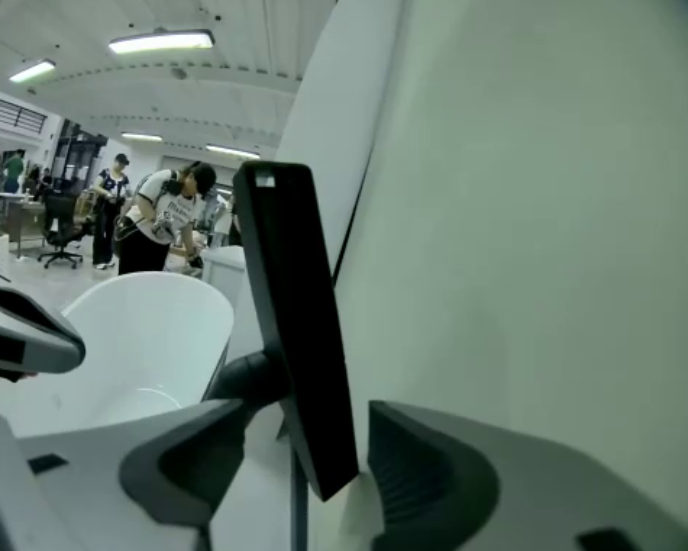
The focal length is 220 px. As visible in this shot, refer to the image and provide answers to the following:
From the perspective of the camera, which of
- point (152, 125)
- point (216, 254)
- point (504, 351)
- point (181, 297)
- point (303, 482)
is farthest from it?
point (152, 125)

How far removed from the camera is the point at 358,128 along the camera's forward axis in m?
0.482

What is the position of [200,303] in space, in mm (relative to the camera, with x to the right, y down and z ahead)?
(-744, 143, 981)

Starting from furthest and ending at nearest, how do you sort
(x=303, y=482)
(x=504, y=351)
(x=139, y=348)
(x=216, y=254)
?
(x=216, y=254) > (x=139, y=348) > (x=303, y=482) > (x=504, y=351)

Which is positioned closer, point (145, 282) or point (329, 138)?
point (329, 138)

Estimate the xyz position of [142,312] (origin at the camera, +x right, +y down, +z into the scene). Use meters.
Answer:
(-0.973, 0.172, 0.784)

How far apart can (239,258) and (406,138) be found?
5.115 feet

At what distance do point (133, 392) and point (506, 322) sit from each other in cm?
124.4

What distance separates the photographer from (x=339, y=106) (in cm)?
46.5

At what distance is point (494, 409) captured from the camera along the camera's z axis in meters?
0.082

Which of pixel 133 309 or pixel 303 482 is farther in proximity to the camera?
pixel 133 309

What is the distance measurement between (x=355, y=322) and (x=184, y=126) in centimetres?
614.4

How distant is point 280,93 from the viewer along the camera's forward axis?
7.387 feet

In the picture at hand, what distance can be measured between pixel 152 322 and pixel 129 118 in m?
6.425

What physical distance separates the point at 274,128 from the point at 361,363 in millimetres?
4795

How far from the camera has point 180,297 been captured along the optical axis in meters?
0.945

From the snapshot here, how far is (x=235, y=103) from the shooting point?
2.917m

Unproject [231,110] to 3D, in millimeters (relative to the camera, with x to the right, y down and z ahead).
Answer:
(-1935, -3094, 3177)

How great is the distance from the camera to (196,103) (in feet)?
9.477

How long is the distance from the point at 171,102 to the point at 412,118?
516.8 centimetres

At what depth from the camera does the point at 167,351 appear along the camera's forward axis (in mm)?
801

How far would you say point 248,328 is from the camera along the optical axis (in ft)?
1.624

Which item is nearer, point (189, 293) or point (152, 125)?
point (189, 293)
